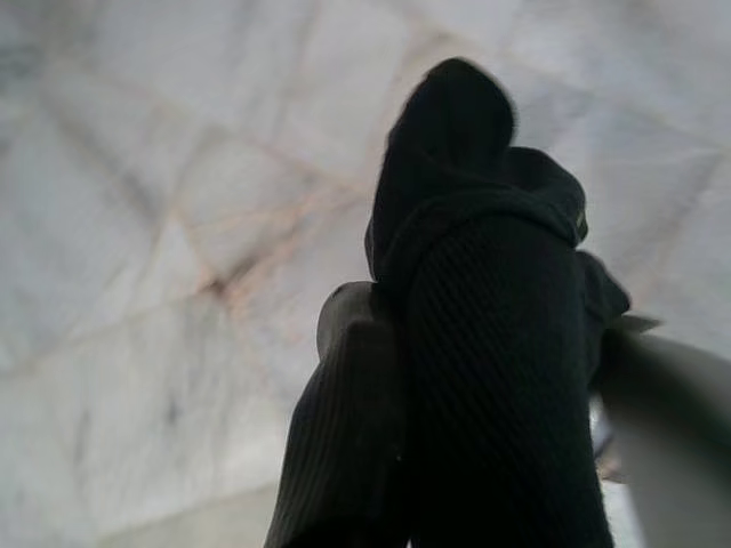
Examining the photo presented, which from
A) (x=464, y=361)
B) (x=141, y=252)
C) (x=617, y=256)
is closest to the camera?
(x=464, y=361)

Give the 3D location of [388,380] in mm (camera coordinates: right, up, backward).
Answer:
(3, -14, -60)

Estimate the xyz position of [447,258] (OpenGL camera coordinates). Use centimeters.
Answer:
(1.2, 0.2, -6.9)

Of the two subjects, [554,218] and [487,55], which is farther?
[487,55]

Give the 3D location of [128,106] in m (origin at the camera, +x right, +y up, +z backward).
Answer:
(-0.405, 0.281, -0.779)

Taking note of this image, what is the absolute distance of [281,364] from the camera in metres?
0.68

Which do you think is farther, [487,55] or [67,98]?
[67,98]

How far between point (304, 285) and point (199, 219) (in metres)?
0.21

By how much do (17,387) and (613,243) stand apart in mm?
995

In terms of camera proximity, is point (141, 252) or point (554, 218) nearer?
point (554, 218)

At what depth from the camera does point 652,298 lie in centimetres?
60.0

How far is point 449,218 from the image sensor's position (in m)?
0.07

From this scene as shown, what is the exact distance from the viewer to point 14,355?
818 millimetres

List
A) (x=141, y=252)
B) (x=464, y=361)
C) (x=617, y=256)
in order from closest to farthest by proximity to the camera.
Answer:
(x=464, y=361)
(x=617, y=256)
(x=141, y=252)

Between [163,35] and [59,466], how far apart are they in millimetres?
759

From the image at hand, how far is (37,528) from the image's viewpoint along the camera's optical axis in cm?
81.9

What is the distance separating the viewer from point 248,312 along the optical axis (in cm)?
69.5

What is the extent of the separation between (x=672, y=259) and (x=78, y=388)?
3.066ft

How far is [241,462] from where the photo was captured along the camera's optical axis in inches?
27.75

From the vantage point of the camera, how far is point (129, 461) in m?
0.77

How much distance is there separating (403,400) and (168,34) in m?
0.89

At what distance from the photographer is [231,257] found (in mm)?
703

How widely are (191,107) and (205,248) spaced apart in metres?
0.24
